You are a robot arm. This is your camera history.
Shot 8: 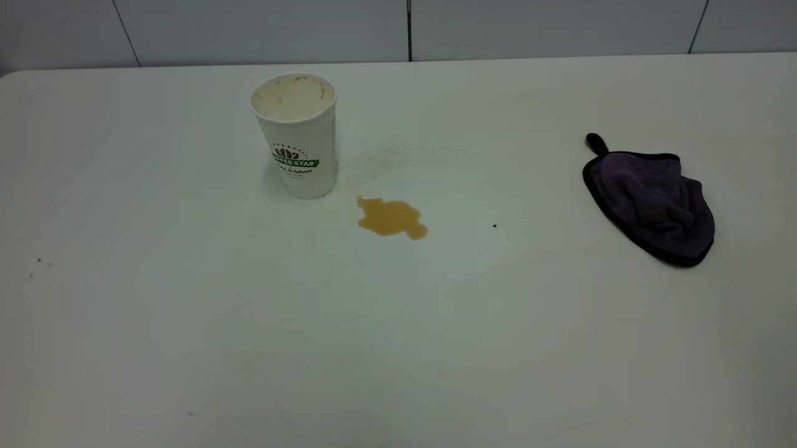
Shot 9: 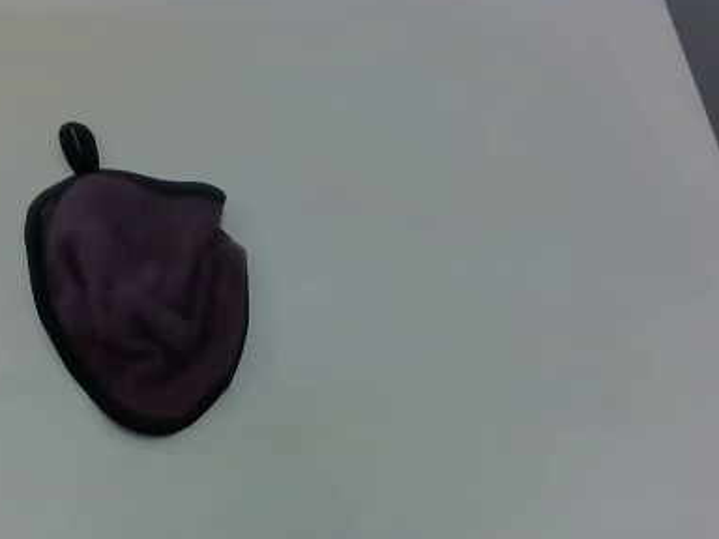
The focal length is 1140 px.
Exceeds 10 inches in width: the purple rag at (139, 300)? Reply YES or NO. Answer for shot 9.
NO

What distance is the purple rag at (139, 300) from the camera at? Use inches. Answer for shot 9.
It's roughly 22.7 inches from the lens.

